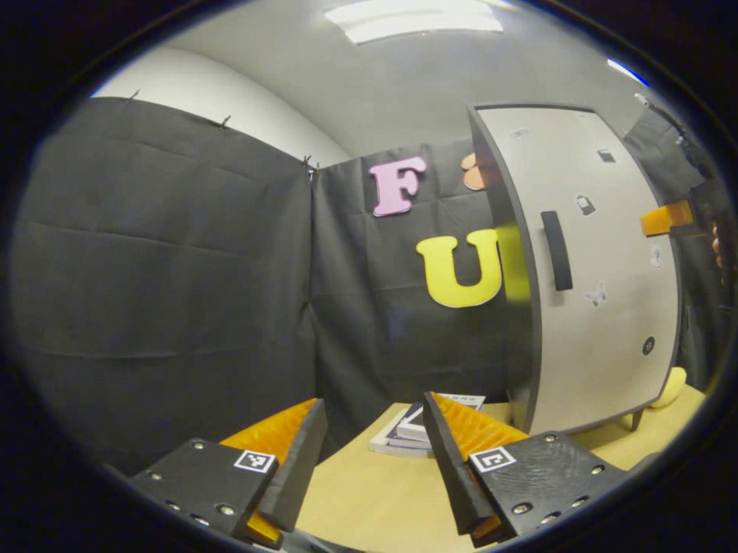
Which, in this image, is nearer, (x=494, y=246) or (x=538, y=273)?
(x=538, y=273)

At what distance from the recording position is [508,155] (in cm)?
39.1

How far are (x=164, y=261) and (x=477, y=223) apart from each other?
4.090 ft

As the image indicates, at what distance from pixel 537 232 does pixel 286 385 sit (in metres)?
1.102

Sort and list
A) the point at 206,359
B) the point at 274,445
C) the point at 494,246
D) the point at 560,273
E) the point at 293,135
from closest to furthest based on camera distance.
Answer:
the point at 274,445 → the point at 560,273 → the point at 206,359 → the point at 494,246 → the point at 293,135

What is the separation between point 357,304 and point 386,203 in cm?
59.1

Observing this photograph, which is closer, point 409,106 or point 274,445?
point 274,445

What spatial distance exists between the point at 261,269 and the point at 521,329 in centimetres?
97.4

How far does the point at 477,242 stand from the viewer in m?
0.970

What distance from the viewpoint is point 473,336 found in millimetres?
925

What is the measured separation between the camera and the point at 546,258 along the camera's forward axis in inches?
13.11

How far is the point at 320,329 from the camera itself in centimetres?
119.5

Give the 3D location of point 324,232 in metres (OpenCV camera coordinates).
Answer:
(-0.238, -0.266, 1.265)

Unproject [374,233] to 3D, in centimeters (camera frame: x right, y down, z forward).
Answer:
(2.8, -24.3, 119.0)

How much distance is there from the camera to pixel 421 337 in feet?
3.330

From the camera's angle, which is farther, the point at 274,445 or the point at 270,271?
the point at 270,271

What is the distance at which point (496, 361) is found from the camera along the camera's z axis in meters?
0.863

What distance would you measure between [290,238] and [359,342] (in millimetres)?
674

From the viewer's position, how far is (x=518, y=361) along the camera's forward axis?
0.469m

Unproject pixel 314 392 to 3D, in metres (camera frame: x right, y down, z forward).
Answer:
(-0.276, 0.658, 1.079)

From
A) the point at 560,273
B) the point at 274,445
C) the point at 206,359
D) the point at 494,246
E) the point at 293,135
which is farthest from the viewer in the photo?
the point at 293,135

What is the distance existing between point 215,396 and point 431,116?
10.853ft

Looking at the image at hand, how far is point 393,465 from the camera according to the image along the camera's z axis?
464 mm
